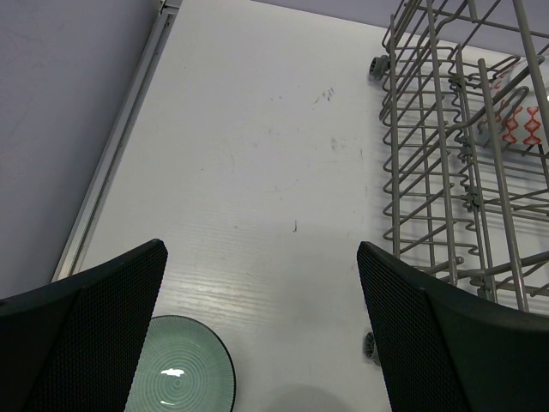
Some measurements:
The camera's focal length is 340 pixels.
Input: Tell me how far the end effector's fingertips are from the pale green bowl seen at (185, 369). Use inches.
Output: 8.7
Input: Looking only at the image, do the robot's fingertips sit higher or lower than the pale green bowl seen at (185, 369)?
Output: higher
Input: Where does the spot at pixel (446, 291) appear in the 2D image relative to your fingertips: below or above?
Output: below
